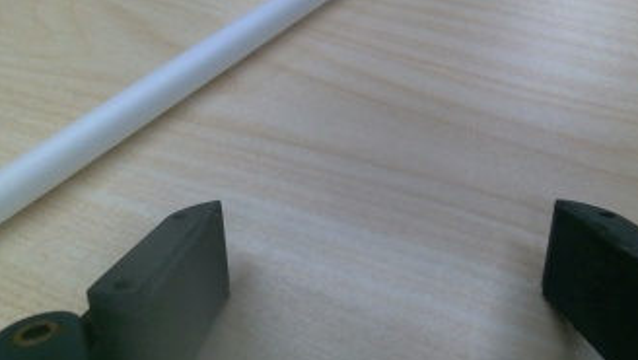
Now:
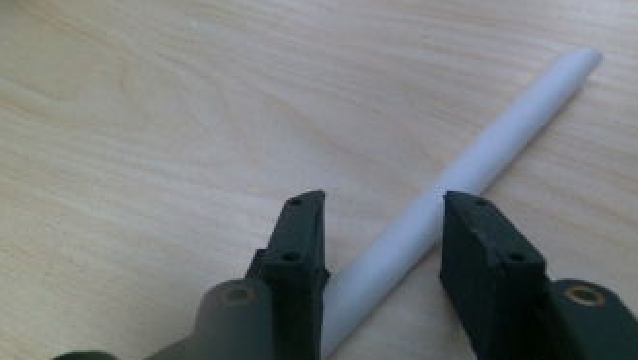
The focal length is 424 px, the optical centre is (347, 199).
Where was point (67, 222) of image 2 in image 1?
out of view
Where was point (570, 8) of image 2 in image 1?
out of view
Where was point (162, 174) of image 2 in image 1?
[4, 65]
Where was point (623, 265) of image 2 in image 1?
[392, 121]
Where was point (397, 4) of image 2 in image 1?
out of view
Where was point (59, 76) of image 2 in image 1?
out of view
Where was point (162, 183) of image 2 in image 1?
[3, 72]
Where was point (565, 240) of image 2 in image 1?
[345, 104]
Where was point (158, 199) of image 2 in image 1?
out of view
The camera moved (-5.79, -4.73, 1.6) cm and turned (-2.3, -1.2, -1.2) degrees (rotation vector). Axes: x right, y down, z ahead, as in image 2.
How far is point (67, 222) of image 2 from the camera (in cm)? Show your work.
Match in image 1: out of view, so can't triangulate
Depth ≈ 12.4 cm
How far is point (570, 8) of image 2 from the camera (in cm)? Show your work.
Match in image 1: out of view, so can't triangulate
Depth ≈ 15.9 cm
